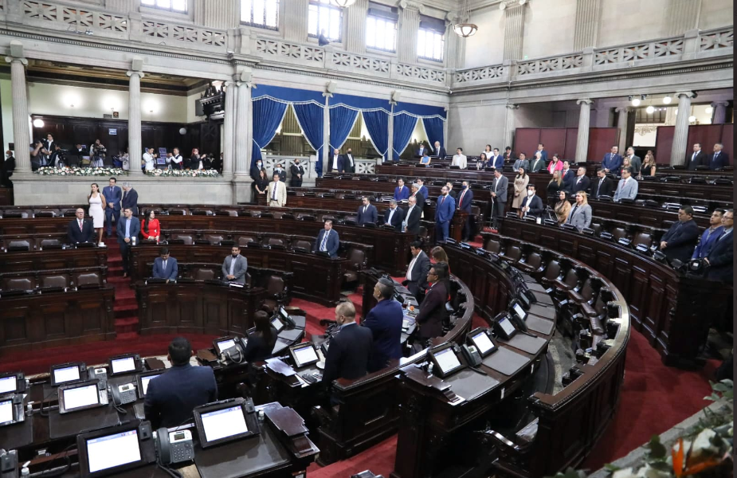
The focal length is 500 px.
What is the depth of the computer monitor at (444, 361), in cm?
364.8
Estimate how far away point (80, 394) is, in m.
3.96
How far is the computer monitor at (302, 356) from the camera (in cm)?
472.3
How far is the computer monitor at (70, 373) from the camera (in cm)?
454.7
